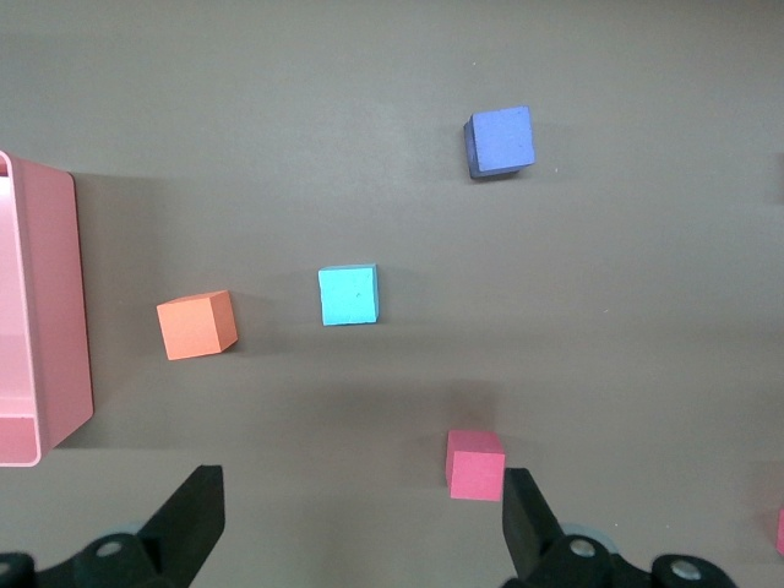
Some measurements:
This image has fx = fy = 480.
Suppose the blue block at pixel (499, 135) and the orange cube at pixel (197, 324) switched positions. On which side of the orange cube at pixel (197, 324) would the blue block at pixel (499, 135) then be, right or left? left
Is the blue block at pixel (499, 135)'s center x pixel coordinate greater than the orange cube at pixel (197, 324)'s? yes
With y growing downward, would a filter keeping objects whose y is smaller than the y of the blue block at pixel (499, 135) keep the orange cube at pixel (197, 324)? no
